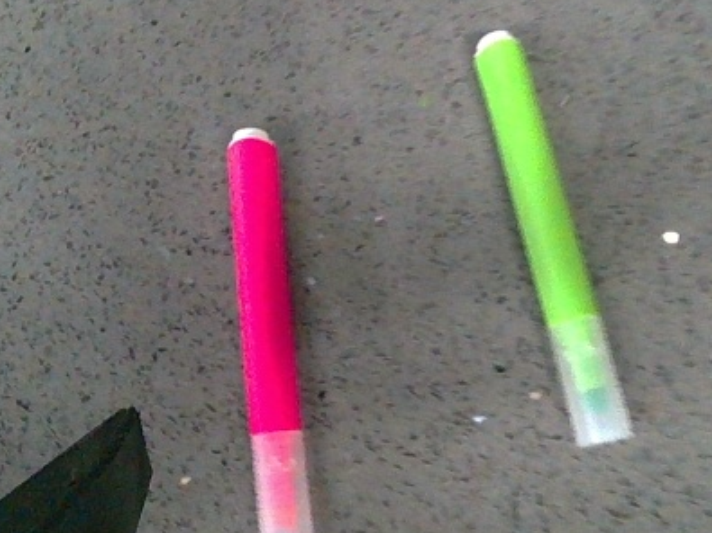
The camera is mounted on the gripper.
Input: For a person standing opposite the camera and facing it, which side of the pink pen seen at (253, 162) is the green marker seen at (557, 267) on from their point of view, right or left?
Output: left
Input: Which is nearer to bumping into the bottom border of the picture: the pink pen seen at (253, 162) or the green marker seen at (557, 267)?
Output: the green marker
Input: If a robot used the green marker seen at (557, 267)'s position as its estimate of where the pink pen seen at (253, 162) is, which way would that estimate be off in the image, left or right?
Output: right
